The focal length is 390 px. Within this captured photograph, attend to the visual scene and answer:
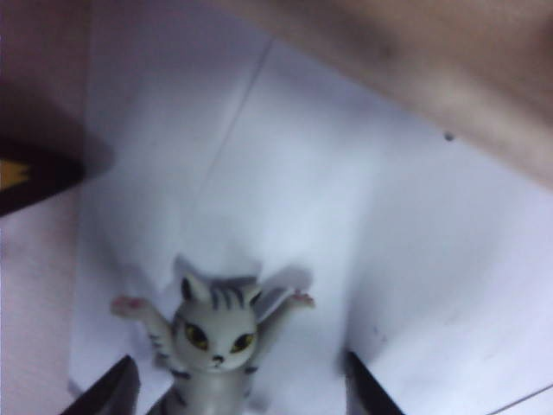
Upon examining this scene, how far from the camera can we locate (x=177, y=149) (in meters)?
0.091

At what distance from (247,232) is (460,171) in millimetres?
51

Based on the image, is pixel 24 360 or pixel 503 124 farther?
pixel 24 360

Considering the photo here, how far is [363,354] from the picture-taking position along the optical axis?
0.104m

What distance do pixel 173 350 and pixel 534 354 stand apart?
9.0cm

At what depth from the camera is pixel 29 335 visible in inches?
4.34

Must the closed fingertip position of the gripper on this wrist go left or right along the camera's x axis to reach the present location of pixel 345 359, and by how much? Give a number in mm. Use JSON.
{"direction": "right", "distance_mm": 26}

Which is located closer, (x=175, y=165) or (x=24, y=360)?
(x=175, y=165)

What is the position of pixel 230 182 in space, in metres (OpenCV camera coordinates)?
(-0.012, -0.006, 0.093)

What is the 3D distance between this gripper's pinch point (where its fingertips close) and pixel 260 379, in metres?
0.017

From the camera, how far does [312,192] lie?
0.302 ft

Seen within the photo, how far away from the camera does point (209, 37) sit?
3.28 inches

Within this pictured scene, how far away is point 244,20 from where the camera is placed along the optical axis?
0.268 ft

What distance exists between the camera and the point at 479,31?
79 millimetres

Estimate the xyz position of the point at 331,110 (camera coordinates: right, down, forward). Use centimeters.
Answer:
(1.1, -2.1, 8.6)

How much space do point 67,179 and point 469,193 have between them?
0.092 m

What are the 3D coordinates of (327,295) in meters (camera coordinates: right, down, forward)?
(0.012, 0.023, 0.100)

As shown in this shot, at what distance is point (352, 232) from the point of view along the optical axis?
0.094 meters

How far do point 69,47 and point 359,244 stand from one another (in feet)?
0.259

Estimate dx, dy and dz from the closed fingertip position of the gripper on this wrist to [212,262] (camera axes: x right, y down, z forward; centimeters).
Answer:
(-0.8, -2.3, 0.4)

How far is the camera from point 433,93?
0.274 feet

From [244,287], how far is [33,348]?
0.066 meters

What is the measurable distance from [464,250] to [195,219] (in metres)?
0.065
